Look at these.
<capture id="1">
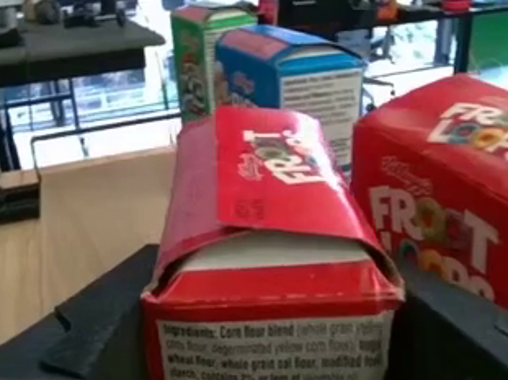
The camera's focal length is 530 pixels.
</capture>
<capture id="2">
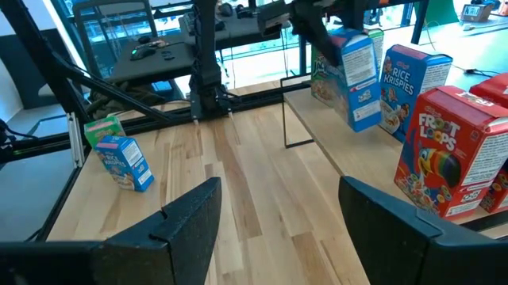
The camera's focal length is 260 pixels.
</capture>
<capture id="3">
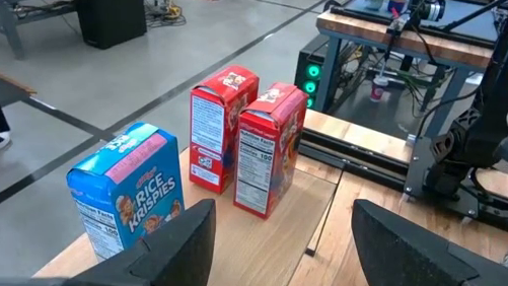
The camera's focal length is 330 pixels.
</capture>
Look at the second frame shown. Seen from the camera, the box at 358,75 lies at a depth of 31.0 centimeters.
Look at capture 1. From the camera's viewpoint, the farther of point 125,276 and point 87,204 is point 87,204.
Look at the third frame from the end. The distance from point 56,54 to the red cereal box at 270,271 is 102.3 centimeters.
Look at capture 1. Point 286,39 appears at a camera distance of 22.1 centimeters.
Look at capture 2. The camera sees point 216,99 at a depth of 79.7 centimeters.
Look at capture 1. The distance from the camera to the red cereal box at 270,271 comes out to 8.2 centimeters.
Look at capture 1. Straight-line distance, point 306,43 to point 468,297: 15.2 centimeters.
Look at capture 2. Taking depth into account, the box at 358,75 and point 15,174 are 86.4 centimeters apart.
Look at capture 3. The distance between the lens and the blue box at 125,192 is 22.0 centimeters.
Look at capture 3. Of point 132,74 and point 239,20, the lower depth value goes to point 132,74.
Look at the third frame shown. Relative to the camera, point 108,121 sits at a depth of 224.6 centimeters.
